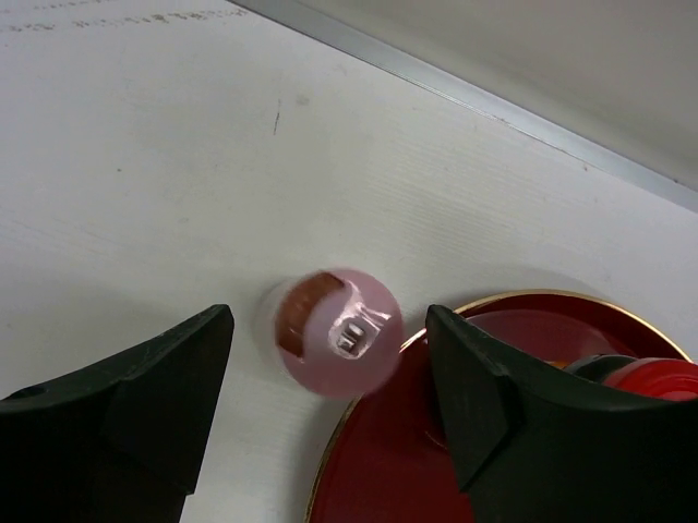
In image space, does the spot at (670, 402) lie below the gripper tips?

yep

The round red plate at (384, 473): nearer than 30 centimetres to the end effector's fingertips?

yep

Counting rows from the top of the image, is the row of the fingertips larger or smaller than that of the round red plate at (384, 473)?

smaller

